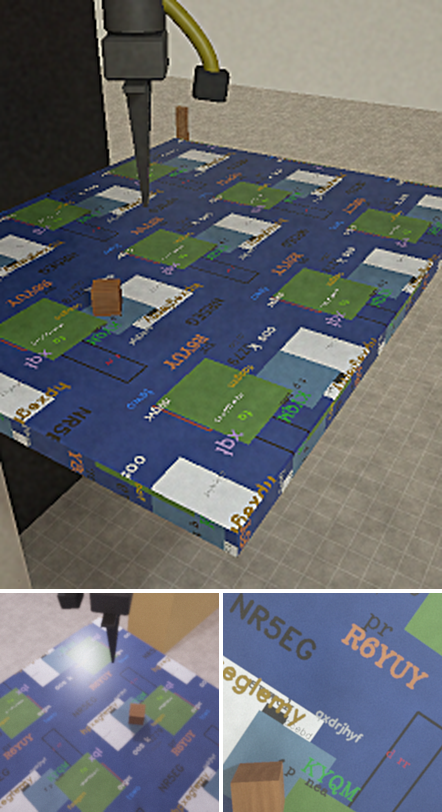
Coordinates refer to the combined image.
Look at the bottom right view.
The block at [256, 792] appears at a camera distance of 0.223 meters.
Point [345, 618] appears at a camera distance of 0.231 meters.
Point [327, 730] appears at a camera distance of 0.248 meters.
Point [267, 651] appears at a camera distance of 0.232 meters.
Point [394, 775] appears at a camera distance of 0.259 meters.
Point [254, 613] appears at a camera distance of 0.226 meters.
